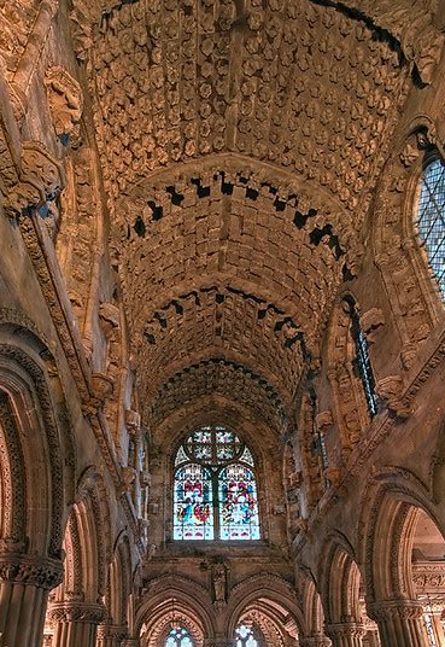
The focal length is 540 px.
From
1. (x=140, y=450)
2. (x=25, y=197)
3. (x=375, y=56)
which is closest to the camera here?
(x=25, y=197)

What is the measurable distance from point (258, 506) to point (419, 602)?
11767 millimetres

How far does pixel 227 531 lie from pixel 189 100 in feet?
51.1

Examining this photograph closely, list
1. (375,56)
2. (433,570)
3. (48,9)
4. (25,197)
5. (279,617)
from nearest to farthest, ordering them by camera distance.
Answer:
(25,197) < (48,9) < (375,56) < (433,570) < (279,617)

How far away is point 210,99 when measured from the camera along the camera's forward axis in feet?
38.7

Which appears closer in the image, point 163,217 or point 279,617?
point 163,217

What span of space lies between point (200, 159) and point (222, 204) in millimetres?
1419

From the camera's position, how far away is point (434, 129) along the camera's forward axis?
8.76 metres

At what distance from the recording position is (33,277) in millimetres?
6174

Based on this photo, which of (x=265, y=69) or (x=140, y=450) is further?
(x=140, y=450)

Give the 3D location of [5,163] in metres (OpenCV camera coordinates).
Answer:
(-2.03, -1.49, 5.01)

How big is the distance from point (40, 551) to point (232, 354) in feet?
43.0

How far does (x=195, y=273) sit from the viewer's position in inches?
609

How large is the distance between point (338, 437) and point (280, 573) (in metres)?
8.78

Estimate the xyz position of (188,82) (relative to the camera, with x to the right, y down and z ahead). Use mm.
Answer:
(-708, -5037, 11304)

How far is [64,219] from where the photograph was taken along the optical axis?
959 cm

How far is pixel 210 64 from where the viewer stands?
1109cm

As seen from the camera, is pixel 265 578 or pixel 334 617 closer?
pixel 334 617

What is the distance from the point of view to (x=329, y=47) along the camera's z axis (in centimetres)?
1048

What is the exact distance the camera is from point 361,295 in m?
11.6

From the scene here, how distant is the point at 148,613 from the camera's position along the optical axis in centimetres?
1782

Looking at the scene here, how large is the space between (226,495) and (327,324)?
10.6 meters

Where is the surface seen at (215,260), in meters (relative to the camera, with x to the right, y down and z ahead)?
(-0.21, -1.81, 15.34)
